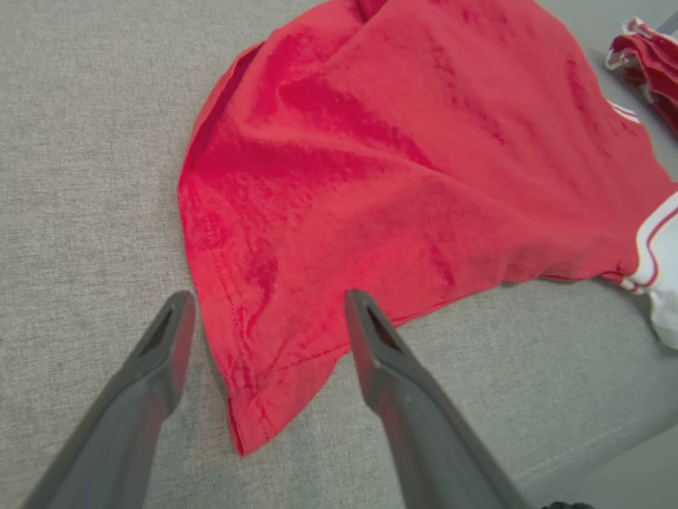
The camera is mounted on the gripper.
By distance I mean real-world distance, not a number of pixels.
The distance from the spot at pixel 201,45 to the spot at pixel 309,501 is 10 inches.
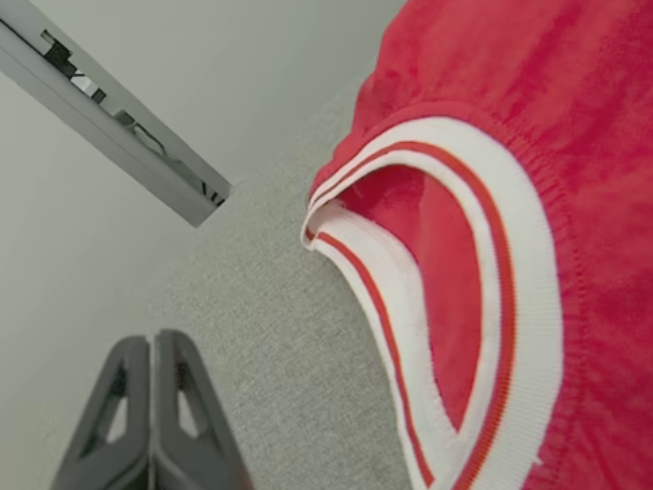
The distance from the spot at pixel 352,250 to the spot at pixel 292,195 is 5 inches.
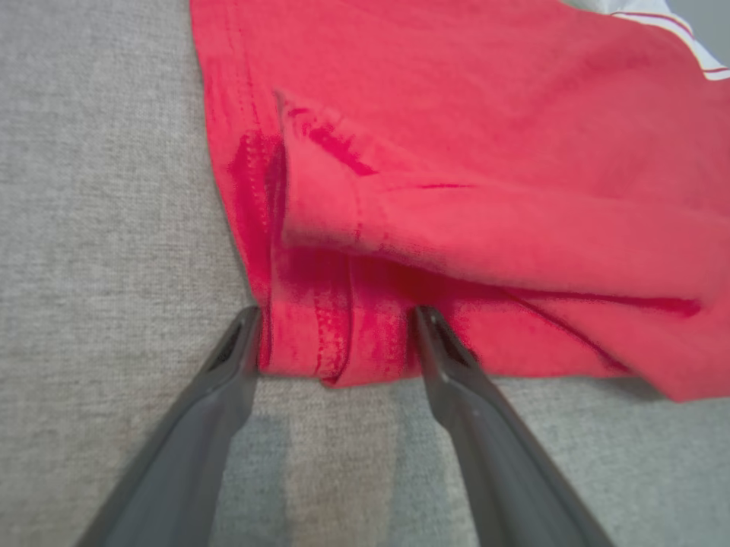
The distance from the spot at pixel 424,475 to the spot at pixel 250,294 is 3 inches.
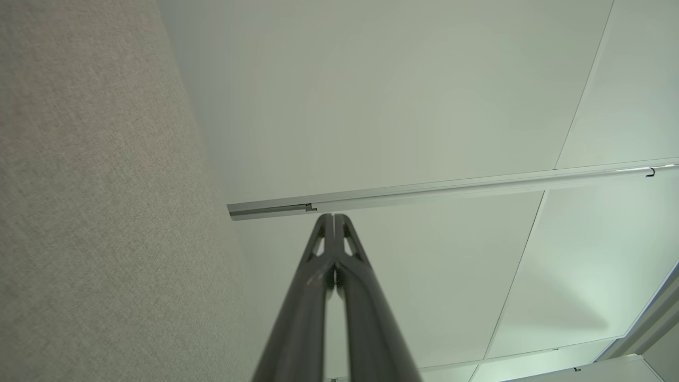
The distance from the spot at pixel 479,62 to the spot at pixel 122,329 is 31 inches.
